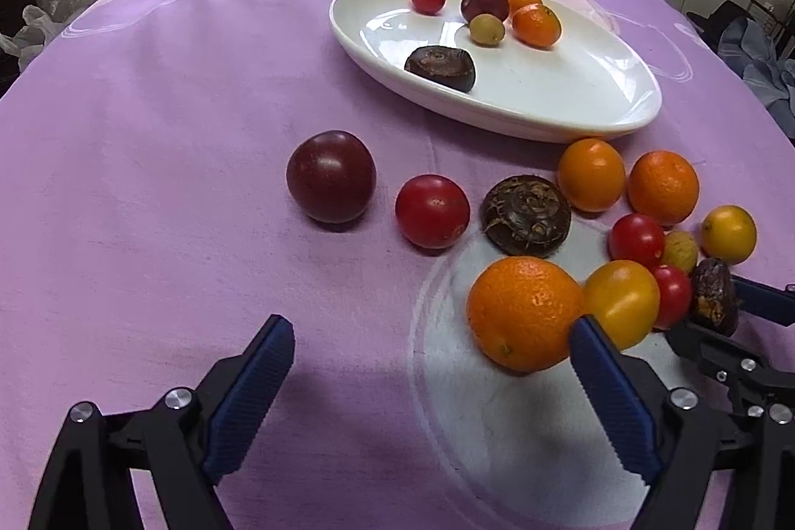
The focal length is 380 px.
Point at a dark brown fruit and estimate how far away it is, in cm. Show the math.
Location: (524, 214)
Edge pixels: (480, 211), (571, 219)
Size in the image = sqrt((571 - 480)^2 + (219 - 211)^2) = 91 px
Actual size: about 4.3 cm
Distance from the camera = focal length * actual size / size in the image = 380 * 4.3 / 91 = 18.0 cm
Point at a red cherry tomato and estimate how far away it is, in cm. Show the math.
Location: (430, 206)
Edge pixels: (395, 212), (470, 212)
Size in the image = 470 - 395 = 75 px
Actual size: about 3.1 cm
Distance from the camera = focal length * actual size / size in the image = 380 * 3.1 / 75 = 15.7 cm
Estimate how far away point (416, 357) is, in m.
0.14
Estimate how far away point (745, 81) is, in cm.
75.0
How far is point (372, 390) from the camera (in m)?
0.13
